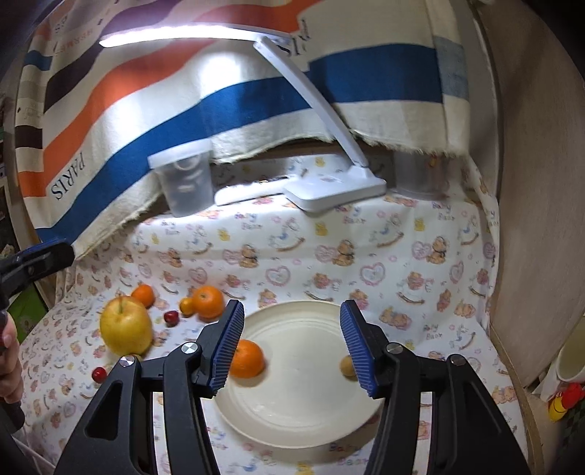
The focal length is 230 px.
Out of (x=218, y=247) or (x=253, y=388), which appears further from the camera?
(x=218, y=247)

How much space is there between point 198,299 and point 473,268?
1.363 ft

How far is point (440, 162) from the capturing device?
229 mm

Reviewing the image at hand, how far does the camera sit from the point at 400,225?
10.43 inches

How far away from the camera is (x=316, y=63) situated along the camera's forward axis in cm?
20.0

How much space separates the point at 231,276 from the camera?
32.9 cm

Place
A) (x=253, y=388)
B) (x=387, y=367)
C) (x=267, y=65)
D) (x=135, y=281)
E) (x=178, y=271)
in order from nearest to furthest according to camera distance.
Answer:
(x=387, y=367) → (x=253, y=388) → (x=267, y=65) → (x=178, y=271) → (x=135, y=281)

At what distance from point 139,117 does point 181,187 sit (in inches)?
5.96

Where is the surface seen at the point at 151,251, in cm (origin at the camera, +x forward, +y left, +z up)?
(33.4, 24.4, -0.9)

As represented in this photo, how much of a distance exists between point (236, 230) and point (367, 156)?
250 mm

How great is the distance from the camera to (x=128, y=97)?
0.721ft

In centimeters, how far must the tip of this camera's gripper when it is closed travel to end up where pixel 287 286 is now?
19.3

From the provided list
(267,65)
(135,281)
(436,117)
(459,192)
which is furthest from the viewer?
(135,281)

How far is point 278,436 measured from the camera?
0.15 metres

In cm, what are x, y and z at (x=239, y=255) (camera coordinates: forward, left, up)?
(31.2, 7.5, -1.2)

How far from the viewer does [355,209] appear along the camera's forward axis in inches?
10.52

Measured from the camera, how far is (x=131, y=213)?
0.983 ft

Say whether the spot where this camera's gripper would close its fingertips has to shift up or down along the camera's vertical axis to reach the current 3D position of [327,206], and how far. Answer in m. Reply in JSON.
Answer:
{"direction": "up", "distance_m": 0.084}

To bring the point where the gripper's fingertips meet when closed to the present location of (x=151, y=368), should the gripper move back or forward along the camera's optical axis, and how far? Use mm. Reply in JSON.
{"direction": "back", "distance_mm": 65}

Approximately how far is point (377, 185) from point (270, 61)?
21.0cm

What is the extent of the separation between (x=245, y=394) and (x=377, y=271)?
0.23 metres

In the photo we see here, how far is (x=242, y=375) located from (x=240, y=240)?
0.17m

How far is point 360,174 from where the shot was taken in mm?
293

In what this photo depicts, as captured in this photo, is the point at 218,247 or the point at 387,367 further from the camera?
the point at 218,247

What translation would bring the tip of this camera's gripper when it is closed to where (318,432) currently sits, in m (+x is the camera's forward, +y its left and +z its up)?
(0.021, -0.022, -0.131)

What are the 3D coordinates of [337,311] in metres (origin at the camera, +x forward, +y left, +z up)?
(0.278, -0.058, -0.084)

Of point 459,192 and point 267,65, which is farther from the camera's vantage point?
point 459,192
